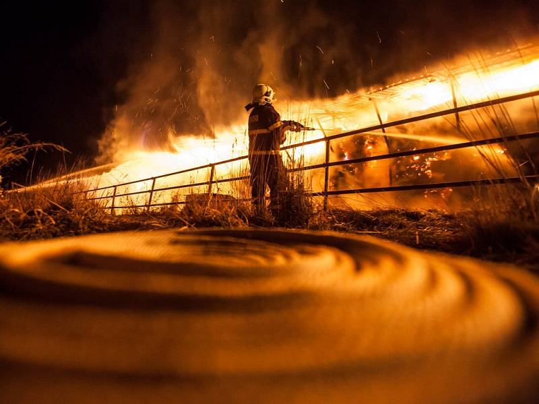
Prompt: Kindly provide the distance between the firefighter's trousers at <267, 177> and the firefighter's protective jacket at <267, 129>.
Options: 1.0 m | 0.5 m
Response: 1.0 m

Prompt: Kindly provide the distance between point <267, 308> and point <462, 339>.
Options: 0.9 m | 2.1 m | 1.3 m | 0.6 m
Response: 0.9 m

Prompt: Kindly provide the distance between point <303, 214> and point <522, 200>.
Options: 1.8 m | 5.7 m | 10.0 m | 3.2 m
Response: 1.8 m

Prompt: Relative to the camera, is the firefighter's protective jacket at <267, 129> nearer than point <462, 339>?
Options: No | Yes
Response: No

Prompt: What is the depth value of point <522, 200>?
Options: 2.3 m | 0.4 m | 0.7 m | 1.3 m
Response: 2.3 m

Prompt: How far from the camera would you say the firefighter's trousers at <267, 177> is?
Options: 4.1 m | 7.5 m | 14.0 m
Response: 4.1 m

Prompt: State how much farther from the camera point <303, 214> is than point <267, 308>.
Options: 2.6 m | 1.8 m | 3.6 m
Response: 1.8 m

